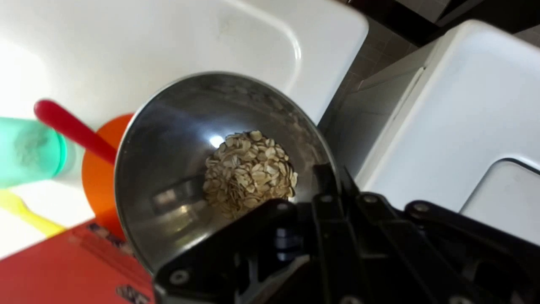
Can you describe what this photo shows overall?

A black gripper is at the edge of a shiny metal bowl that holds what look like rolled oats. To the left are a green translucent container, a red-handled item, something orange, something yellow and a red package, all on or near a white surface. A white box-like object stands on the right.

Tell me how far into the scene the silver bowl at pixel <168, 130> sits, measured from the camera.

About 19.3 cm.

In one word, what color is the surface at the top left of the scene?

White

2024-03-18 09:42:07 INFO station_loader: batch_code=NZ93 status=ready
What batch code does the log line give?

NZ93

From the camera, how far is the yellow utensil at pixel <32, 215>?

About 34.0 cm.

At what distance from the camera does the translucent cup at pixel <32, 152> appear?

About 28.0 cm.

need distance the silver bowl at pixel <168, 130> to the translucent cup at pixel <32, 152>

About 17.5 cm.

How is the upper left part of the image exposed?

Very bright, overexposed

